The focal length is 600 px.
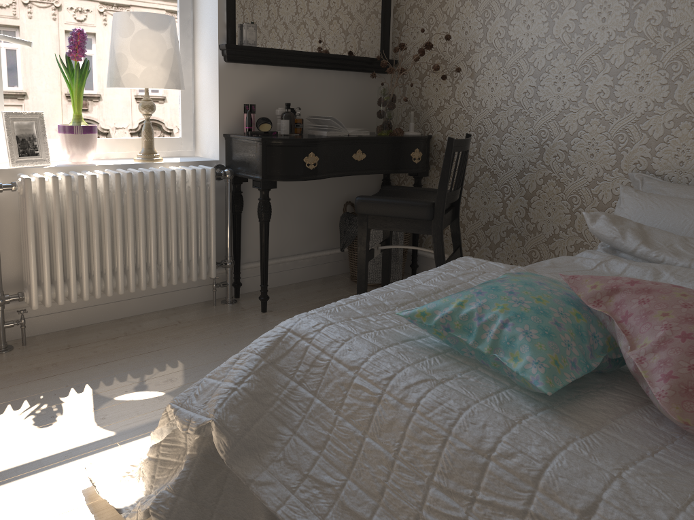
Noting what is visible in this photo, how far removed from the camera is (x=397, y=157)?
308cm

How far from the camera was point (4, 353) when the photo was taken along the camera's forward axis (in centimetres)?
235

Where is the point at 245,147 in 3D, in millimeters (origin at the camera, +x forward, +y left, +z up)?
(2732, 468, 520)

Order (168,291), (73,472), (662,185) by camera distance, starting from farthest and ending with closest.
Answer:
(168,291) > (662,185) > (73,472)

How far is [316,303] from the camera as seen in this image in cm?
301

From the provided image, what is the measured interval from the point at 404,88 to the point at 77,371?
224 cm

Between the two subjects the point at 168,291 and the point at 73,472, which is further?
the point at 168,291

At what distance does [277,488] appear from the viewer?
1.16 meters

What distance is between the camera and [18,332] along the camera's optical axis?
2.48 metres

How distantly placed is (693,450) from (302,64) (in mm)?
2601

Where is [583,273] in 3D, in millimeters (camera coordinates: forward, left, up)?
(1862, -729, -41)

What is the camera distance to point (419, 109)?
3.33 metres

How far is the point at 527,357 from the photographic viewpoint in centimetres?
101

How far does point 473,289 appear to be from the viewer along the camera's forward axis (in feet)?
3.92

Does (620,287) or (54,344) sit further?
(54,344)

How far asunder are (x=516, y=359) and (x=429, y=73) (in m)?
2.51

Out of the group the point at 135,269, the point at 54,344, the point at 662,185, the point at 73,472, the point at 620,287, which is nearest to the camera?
the point at 620,287

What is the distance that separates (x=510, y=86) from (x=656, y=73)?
687 mm

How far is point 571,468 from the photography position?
85 cm

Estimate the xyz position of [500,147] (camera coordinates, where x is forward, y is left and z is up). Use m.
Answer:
(2.96, -0.77, 0.56)

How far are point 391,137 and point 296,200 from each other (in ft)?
2.02

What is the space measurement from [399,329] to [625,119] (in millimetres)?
1723
